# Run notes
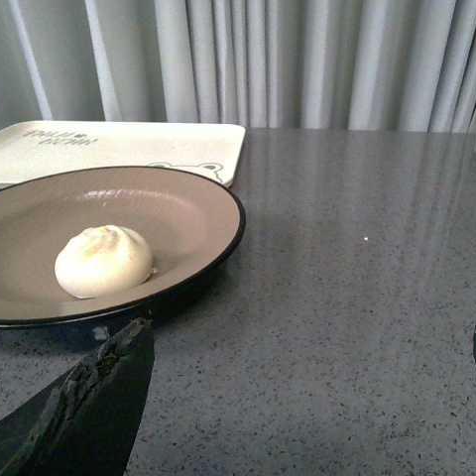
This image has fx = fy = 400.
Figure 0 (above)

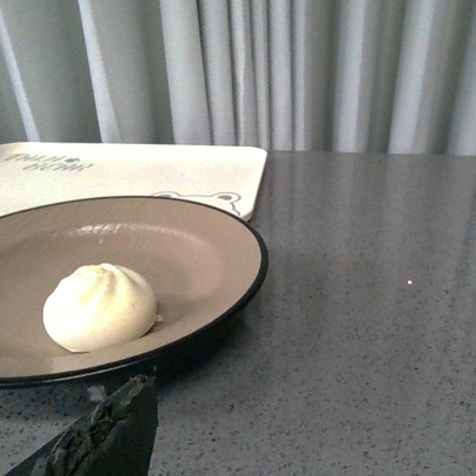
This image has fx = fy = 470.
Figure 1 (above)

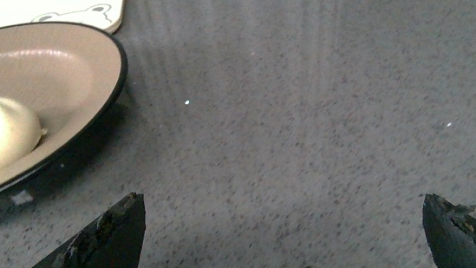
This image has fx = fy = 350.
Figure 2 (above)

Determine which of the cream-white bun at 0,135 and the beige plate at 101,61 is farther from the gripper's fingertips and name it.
The beige plate
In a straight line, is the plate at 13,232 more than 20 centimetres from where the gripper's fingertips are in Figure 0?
Yep
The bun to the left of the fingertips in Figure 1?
Yep
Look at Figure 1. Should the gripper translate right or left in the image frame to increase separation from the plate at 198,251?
Right
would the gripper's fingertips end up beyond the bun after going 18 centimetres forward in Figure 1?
Yep
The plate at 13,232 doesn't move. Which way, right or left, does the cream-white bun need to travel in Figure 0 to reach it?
Left
